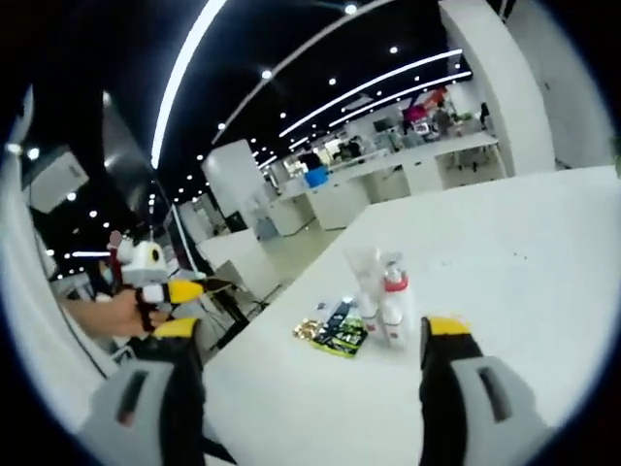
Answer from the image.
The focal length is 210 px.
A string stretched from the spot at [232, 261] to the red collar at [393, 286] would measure 187 centimetres.
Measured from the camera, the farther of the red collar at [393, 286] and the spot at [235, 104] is the spot at [235, 104].
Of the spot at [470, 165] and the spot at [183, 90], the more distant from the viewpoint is the spot at [470, 165].
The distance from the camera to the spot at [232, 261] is 190 centimetres.
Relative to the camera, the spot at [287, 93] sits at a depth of 349 centimetres.
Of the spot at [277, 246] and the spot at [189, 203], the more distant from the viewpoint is the spot at [189, 203].
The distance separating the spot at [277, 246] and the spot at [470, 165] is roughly 358 centimetres.
